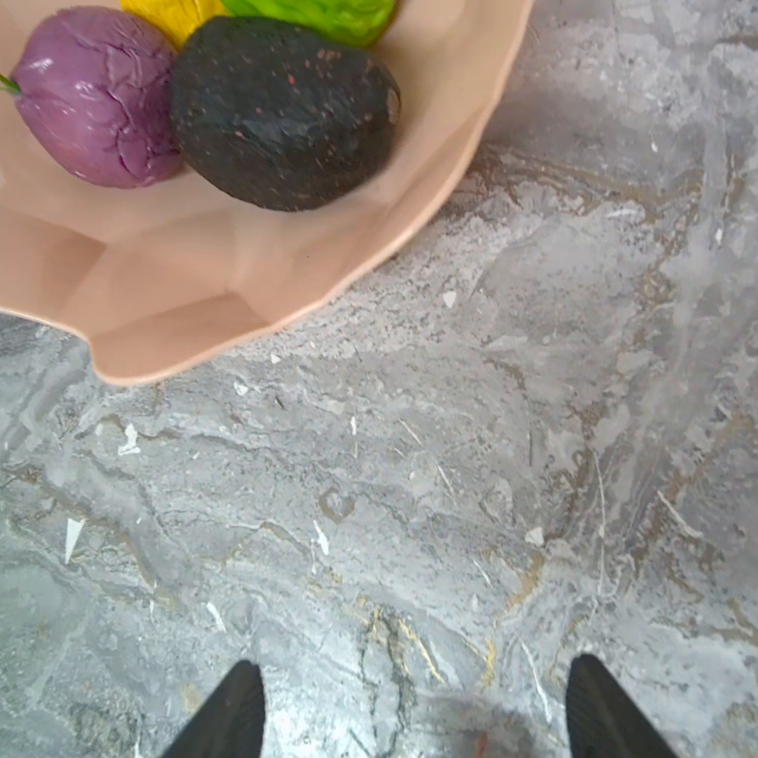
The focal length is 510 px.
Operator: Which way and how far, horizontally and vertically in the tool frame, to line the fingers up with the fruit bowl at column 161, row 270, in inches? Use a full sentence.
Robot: Aligning the claw with the fruit bowl at column 161, row 270 in the gripper's own frame takes 3.7 inches to the left and 1.4 inches up.
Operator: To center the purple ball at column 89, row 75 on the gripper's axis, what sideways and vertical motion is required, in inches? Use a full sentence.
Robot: Aligning the claw with the purple ball at column 89, row 75 in the gripper's frame takes 4.2 inches to the left and 3.9 inches up.
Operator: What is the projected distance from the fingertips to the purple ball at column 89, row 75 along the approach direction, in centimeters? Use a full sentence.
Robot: For the fingertips to be even with the purple ball at column 89, row 75, the arm must advance 14.1 centimeters.
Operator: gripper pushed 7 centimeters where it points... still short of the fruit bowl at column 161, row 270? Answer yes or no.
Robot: yes
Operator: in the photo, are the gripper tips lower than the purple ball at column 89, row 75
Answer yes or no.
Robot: Yes.
